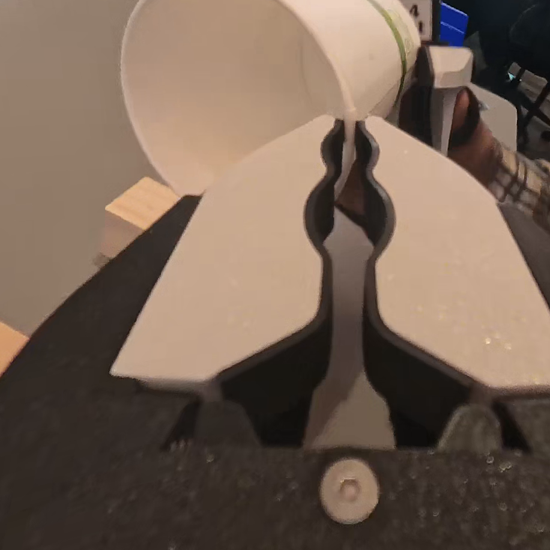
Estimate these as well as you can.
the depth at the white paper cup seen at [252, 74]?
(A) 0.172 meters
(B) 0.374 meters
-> A
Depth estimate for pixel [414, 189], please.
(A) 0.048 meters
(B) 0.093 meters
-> B
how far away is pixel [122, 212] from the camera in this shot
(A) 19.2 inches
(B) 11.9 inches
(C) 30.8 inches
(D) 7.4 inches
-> B
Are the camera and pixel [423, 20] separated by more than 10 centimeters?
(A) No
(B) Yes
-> B
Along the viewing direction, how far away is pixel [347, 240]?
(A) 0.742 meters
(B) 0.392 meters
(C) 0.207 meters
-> B
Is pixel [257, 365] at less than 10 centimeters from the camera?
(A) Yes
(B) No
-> A
